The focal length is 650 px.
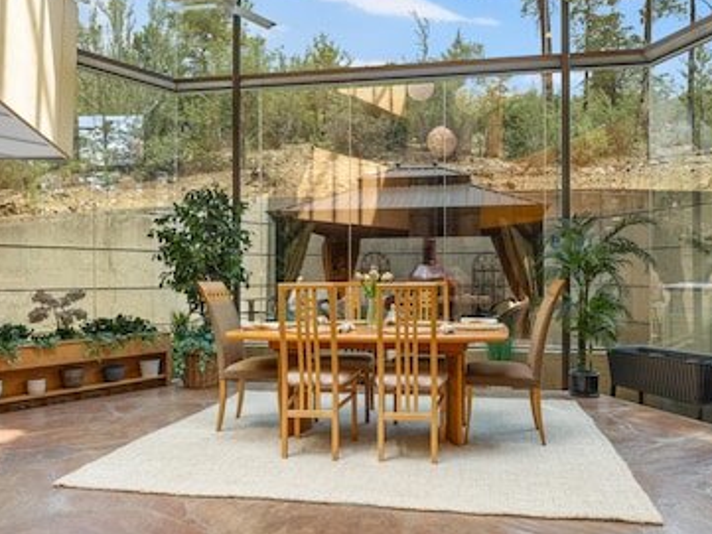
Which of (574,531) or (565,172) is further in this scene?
(565,172)

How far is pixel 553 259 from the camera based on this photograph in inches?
235

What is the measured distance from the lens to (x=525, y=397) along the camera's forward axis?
5889 mm

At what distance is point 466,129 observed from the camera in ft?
22.9

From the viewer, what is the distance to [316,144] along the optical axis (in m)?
7.38

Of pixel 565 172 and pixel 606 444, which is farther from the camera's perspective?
pixel 565 172

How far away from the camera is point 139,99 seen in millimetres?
7299

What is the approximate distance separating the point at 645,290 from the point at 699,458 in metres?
2.60

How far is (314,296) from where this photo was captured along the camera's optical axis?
12.7 feet

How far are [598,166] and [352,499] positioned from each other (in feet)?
15.2

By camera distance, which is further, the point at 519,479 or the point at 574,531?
the point at 519,479

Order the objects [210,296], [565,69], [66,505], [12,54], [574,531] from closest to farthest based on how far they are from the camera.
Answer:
1. [574,531]
2. [66,505]
3. [12,54]
4. [210,296]
5. [565,69]

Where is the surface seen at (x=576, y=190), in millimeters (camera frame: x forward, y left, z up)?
(6563, -2269, 787)

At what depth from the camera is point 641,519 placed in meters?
2.84

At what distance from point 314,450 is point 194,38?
5.40m

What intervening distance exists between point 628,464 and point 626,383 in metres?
2.27

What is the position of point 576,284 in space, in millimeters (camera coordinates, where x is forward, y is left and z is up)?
(5784, -1999, -160)

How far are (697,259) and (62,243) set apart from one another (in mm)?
6100

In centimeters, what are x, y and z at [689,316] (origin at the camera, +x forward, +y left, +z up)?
(577, -304, -45)

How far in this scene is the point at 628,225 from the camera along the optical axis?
20.1 ft

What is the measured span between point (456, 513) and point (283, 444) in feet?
4.29

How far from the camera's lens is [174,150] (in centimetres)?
755

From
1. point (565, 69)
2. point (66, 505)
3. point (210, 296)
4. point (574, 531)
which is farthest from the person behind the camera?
point (565, 69)
